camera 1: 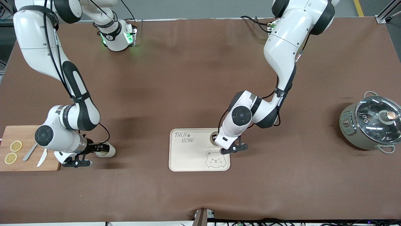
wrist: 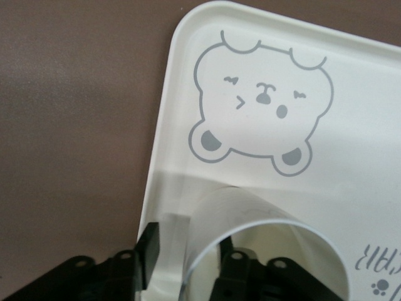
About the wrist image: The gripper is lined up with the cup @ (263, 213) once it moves 4.2 centimeters to the right and 3.4 centimeters up.
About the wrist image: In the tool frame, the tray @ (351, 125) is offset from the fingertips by 12.4 centimeters to the right, 8.1 centimeters up and 2.6 centimeters forward.
